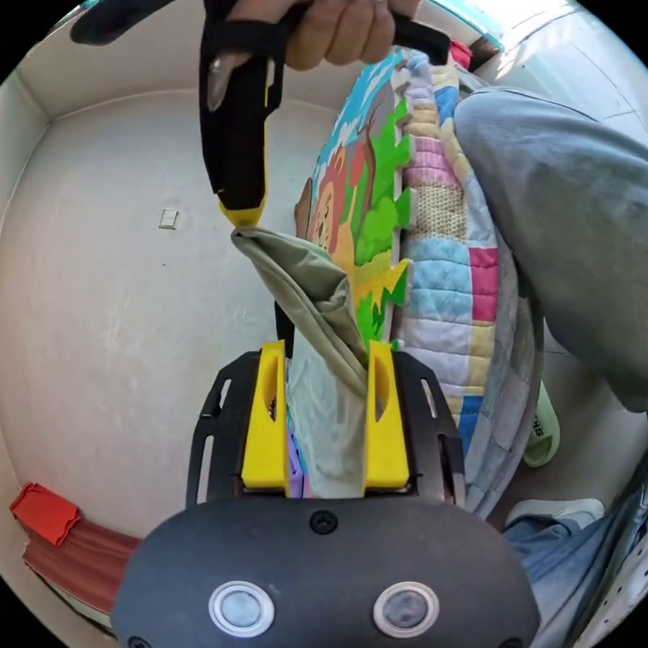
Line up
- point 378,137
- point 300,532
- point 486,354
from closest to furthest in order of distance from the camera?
1. point 300,532
2. point 486,354
3. point 378,137

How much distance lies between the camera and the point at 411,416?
0.249 ft

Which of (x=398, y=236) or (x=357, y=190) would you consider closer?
(x=398, y=236)

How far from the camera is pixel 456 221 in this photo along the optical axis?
0.161 meters

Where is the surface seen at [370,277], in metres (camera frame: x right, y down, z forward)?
(0.043, -0.043, 0.210)

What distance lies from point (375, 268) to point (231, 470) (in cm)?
18.6

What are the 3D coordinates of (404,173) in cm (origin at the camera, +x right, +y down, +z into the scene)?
(7.3, -13.9, 18.2)

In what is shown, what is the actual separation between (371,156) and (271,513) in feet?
1.003

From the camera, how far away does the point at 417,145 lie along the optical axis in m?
0.175

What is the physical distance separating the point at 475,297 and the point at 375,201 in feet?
0.432

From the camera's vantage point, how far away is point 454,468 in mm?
58

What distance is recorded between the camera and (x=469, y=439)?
0.511 feet

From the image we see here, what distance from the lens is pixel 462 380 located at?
0.154 m

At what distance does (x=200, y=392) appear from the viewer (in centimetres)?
86.5

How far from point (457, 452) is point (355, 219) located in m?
0.258

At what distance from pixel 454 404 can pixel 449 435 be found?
0.345ft

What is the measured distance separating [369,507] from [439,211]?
0.652 ft

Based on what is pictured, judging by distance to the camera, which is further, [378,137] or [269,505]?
[378,137]

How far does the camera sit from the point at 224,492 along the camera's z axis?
5.3 cm

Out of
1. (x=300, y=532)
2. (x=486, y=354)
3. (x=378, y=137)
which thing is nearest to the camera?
(x=300, y=532)

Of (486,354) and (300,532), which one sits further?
(486,354)

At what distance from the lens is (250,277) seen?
0.951m

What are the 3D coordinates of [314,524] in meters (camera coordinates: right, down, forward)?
(-0.003, 0.048, 0.043)
